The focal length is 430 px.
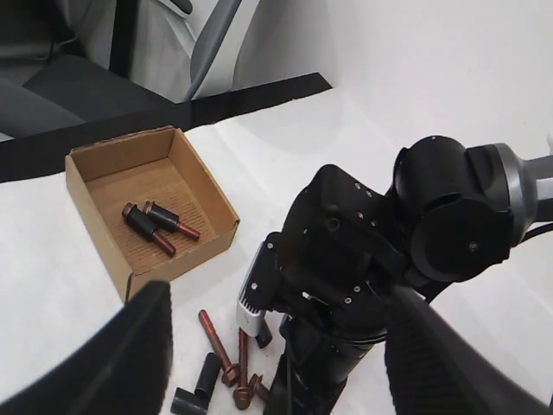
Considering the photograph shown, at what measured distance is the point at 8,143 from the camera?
0.470 m

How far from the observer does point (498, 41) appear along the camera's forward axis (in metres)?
0.525

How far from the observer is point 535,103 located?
0.515 metres

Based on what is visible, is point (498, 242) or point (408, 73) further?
point (408, 73)

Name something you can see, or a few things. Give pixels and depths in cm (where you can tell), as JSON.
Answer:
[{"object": "black strip", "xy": [173, 122]}, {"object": "cardboard box", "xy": [91, 203], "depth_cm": 40.9}]

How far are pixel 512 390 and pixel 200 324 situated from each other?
361mm

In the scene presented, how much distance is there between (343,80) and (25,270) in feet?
1.769

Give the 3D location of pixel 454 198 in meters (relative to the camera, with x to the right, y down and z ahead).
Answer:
(0.086, 0.005, 0.209)

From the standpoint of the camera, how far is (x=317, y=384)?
0.983ft

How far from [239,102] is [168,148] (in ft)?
0.633

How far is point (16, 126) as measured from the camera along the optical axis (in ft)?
1.706

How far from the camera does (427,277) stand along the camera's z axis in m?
0.227

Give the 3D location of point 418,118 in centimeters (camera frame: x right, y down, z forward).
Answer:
(21.1, -10.6, 63.8)

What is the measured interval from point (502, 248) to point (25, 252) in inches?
15.51

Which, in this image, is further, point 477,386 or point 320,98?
point 320,98

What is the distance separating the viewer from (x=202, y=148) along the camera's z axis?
1.928ft

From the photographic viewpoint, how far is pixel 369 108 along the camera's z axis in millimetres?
696

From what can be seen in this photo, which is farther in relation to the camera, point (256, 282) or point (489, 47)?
point (489, 47)
